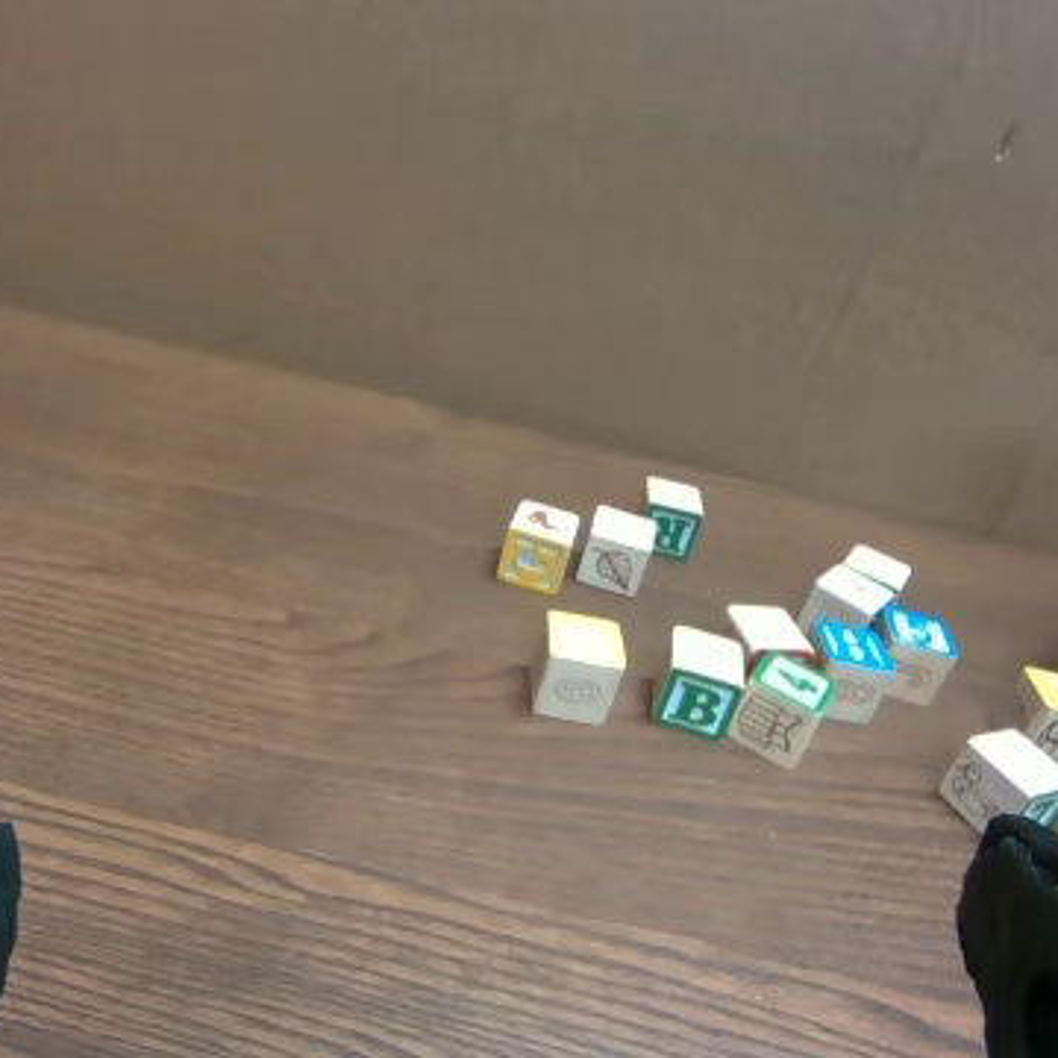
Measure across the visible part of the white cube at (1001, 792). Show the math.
Real size: about 3.9 cm
Edges: (973, 827), (1037, 749)
Size in pixels = sqrt((1037 - 973)^2 + (827 - 749)^2) = 101 px
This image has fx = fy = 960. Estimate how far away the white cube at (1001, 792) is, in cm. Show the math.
Depth = focal length * real size / size in pixels = 960 * 3.9 / 101 = 37.1 cm
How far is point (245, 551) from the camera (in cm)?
43.7
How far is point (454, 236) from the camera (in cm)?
59.7
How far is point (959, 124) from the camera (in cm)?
51.9
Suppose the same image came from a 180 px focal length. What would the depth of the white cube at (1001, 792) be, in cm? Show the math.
Depth = focal length * real size / size in pixels = 180 * 3.9 / 101 = 7.0 cm
